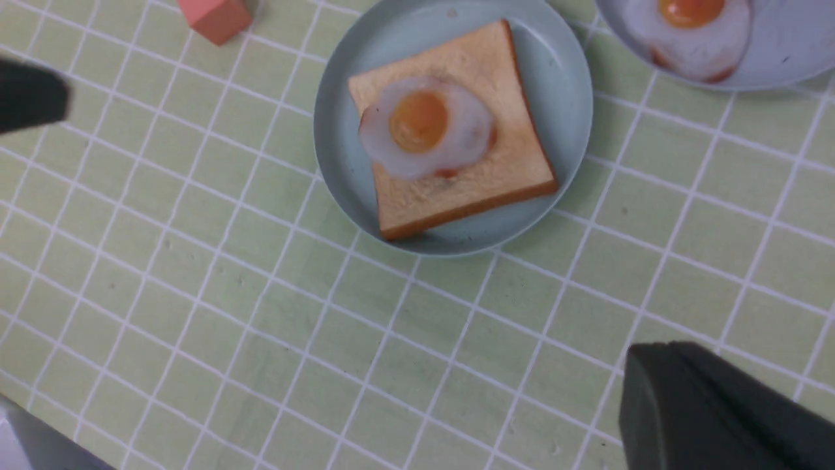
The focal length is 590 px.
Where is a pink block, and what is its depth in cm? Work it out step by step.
Position in the image: (224, 23)
Edge pixels: (188, 22), (251, 22)
Size in the image = 251 - 188 = 63 px
Real size: about 4.5 cm
Distance = focal length * real size / size in the image = 590 * 4.5 / 63 = 42.1 cm
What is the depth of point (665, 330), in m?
0.361
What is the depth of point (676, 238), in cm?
36.4
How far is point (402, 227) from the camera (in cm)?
38.2
